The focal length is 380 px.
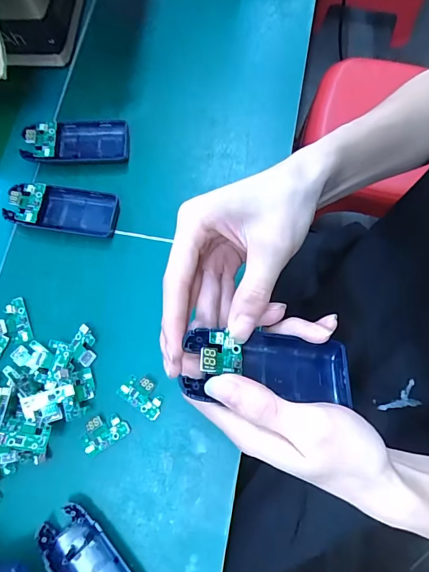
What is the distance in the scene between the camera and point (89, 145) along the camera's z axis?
38.4 cm

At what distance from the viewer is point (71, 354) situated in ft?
1.07

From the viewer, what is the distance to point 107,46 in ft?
1.38

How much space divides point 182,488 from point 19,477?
0.14 metres

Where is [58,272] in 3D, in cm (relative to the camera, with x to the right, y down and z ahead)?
(-14.4, -1.3, 34.9)

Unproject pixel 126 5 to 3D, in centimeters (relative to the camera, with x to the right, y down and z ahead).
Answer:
(-9.7, -31.1, 42.0)

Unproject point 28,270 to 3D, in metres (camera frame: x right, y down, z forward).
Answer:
(-0.171, -0.015, 0.348)

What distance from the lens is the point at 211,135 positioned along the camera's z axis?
0.39 m

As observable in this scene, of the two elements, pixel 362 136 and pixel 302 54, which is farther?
pixel 302 54

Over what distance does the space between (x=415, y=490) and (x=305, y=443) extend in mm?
78

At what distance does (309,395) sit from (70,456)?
211 millimetres

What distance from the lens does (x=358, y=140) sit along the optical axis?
266 millimetres

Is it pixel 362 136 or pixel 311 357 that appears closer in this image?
pixel 311 357

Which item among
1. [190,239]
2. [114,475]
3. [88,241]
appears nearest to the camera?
[190,239]

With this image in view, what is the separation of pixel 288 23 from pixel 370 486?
462 mm

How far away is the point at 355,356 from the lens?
17.22 inches

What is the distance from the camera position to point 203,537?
0.980 feet

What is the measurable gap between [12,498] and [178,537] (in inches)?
5.46

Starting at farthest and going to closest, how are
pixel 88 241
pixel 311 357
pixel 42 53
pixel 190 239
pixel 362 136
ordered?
pixel 42 53 > pixel 88 241 > pixel 362 136 > pixel 311 357 > pixel 190 239

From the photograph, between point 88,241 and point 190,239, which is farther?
point 88,241

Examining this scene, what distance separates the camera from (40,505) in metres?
0.31

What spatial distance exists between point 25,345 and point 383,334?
351 mm

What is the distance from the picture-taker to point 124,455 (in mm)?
313
